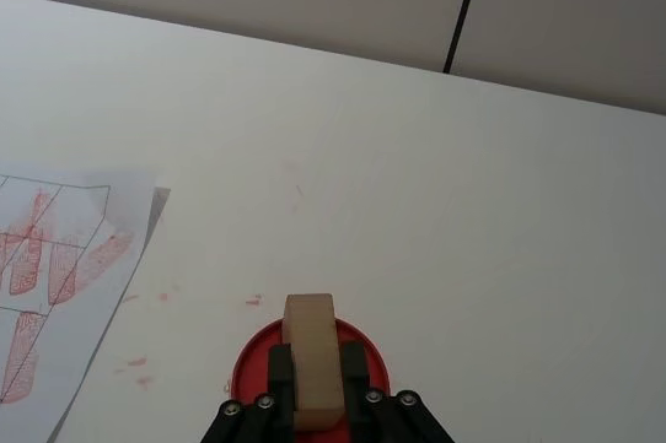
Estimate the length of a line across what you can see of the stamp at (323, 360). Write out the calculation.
Real size ≈ 1.6 cm
Edges: (294, 363), (339, 359)
Size in pixels = √((339 - 294)² + (363 - 359)²) = 45 px
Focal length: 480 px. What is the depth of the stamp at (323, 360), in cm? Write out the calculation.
Depth = focal length × real size / size in pixels = 480 × 1.6 / 45 = 17.1 cm
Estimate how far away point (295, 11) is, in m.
0.353
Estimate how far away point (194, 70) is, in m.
0.316
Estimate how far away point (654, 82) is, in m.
0.345
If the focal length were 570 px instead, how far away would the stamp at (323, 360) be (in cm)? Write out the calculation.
Depth = focal length × real size / size in pixels = 570 × 1.6 / 45 = 20.3 cm
